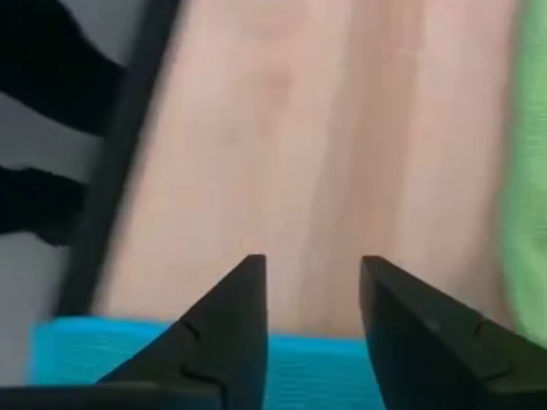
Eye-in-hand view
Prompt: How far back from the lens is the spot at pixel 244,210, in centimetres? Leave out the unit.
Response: 17.2

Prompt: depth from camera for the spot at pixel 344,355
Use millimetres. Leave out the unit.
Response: 147

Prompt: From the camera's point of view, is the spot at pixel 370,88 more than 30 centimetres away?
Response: No

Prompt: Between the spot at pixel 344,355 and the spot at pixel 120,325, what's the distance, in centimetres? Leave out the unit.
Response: 7.5

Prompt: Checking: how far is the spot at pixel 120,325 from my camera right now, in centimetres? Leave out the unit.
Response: 17.0

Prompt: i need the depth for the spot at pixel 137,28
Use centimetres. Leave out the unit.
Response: 20.9

